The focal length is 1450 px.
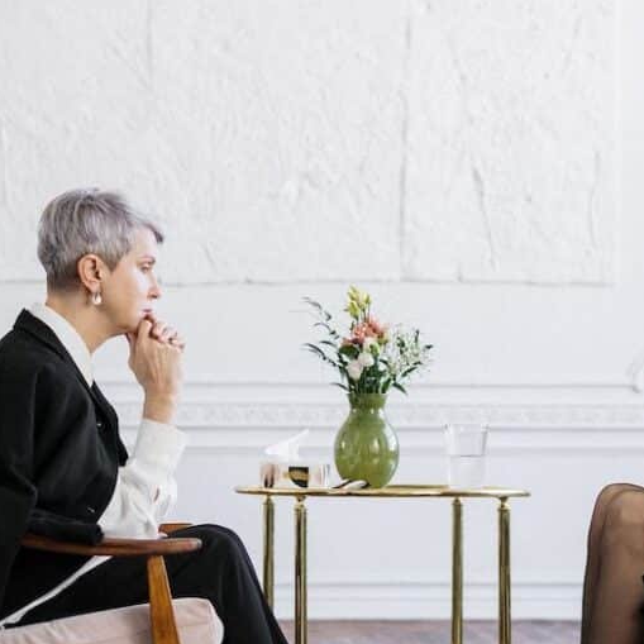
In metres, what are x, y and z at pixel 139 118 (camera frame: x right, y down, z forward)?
(-0.68, -0.77, 5.48)

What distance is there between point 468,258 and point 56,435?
3196 millimetres

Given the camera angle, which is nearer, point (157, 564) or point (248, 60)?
point (157, 564)

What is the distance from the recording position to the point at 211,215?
548 centimetres

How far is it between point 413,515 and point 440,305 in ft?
2.62

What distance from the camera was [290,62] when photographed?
550 centimetres

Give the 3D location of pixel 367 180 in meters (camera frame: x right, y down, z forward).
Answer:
(0.17, -0.54, 5.50)

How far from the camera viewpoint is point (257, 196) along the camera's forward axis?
5484mm

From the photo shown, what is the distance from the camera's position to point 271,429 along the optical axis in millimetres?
5439

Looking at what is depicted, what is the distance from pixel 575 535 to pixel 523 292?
0.94 meters

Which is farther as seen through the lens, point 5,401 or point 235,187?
point 235,187

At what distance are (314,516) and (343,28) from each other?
6.08 ft

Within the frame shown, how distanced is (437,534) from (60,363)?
3.10 meters

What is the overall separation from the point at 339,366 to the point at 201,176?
232 cm

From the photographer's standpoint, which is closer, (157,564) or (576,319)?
(157,564)

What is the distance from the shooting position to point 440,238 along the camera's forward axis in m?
5.50

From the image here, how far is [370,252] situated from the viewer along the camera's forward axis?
18.0 ft

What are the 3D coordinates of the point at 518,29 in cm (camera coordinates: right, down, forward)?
(75, -112, 554)

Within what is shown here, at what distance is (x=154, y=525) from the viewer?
261 cm

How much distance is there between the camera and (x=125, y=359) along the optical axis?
5.49 m

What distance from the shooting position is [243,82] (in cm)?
550
